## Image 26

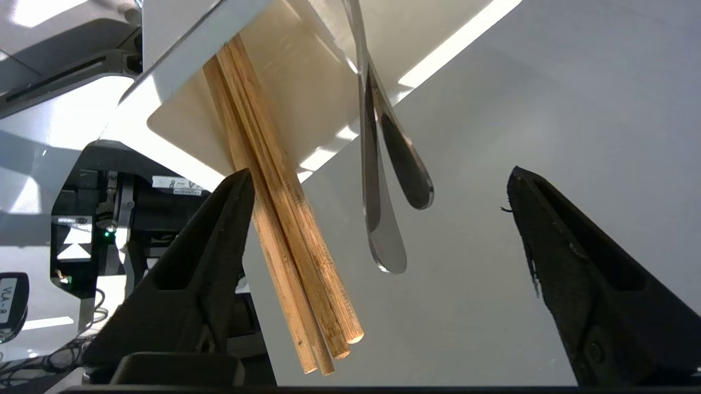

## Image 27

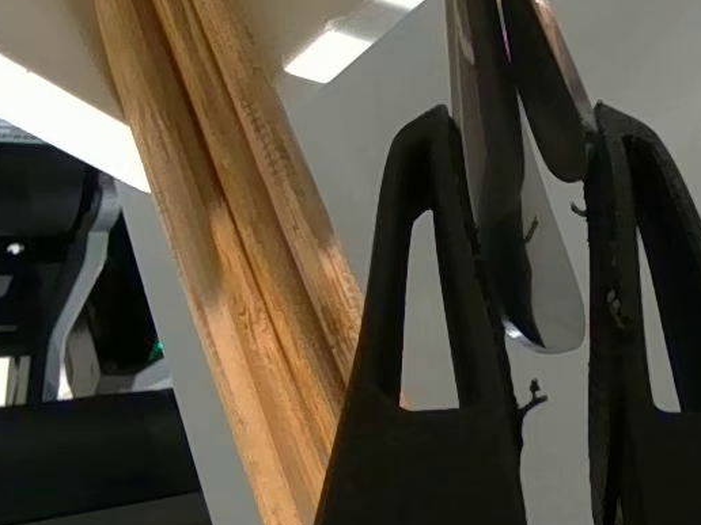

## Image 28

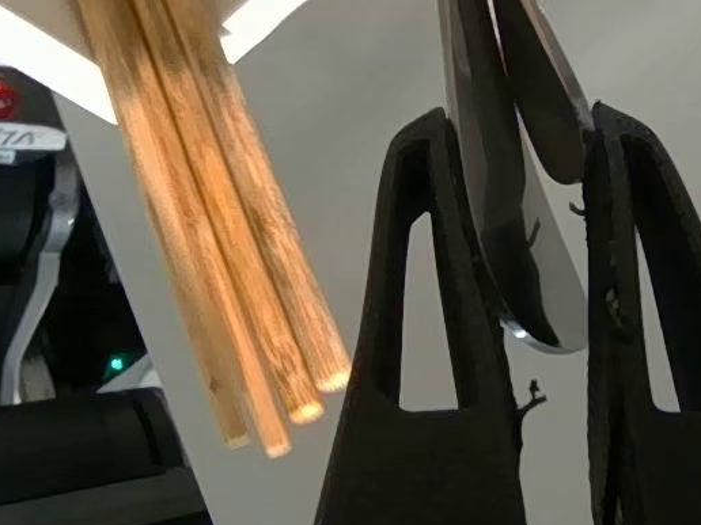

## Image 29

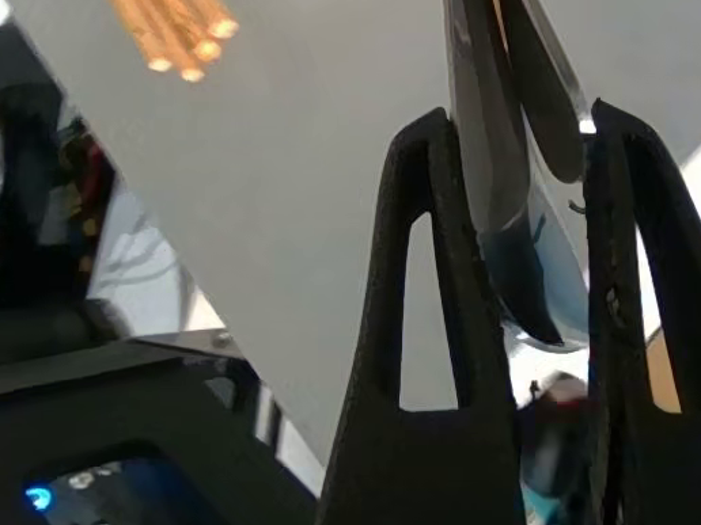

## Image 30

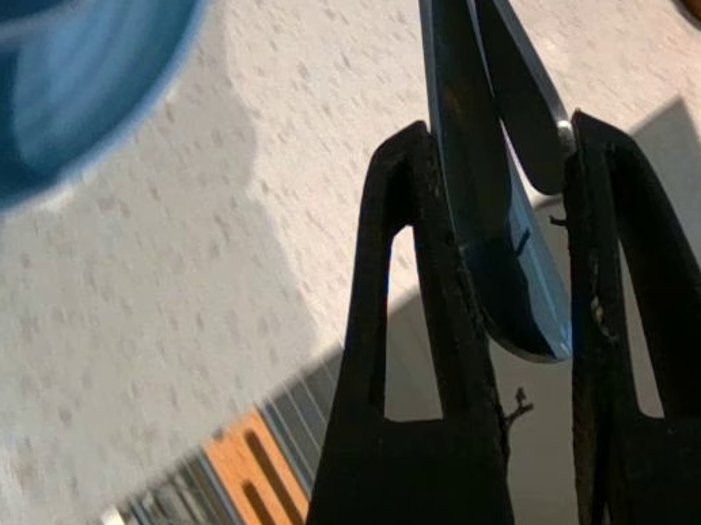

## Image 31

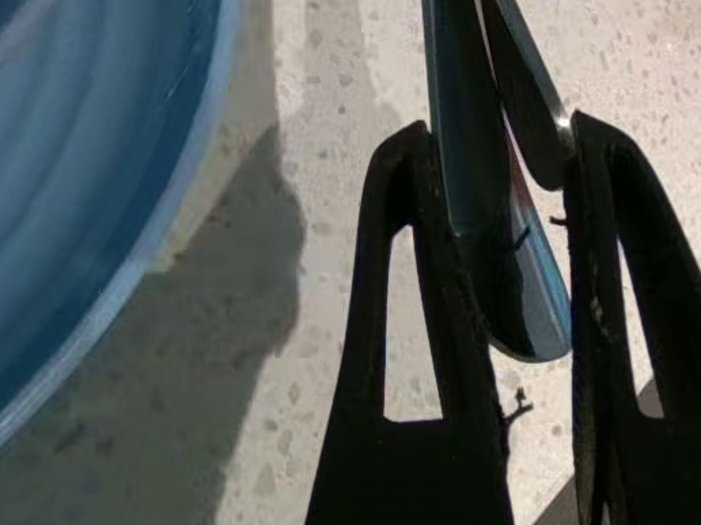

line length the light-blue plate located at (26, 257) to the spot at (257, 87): 5 centimetres
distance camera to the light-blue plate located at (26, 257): 12 centimetres
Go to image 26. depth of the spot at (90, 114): 43 centimetres
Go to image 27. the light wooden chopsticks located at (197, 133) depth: 14 centimetres
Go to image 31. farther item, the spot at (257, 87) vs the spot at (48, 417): the spot at (257, 87)
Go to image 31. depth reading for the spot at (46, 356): 11 centimetres
